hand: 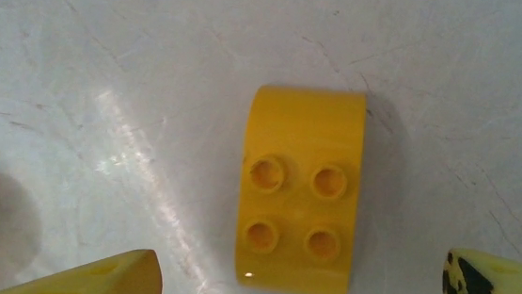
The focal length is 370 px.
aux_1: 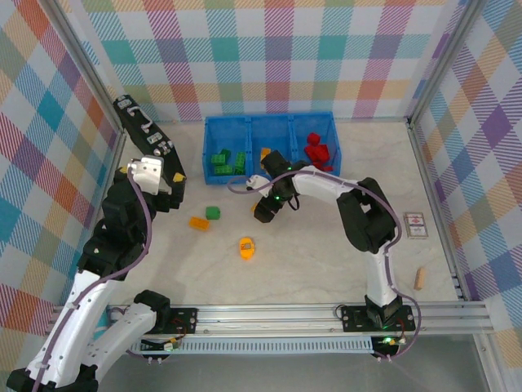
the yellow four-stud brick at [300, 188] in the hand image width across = 0.031 m
